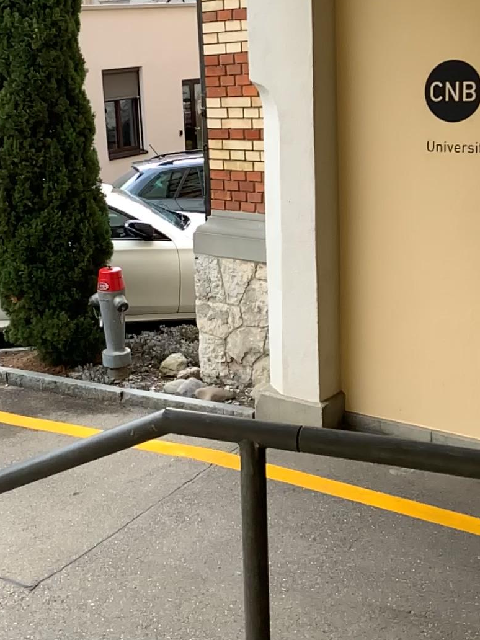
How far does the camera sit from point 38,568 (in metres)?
4.76

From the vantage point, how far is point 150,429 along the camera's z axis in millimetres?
1701

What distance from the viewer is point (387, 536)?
16.2 feet

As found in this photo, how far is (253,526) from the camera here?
5.30ft

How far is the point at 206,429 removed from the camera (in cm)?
159

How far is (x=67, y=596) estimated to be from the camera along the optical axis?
447 cm

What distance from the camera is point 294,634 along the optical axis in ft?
13.7

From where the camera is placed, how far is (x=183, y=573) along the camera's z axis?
4.59 meters
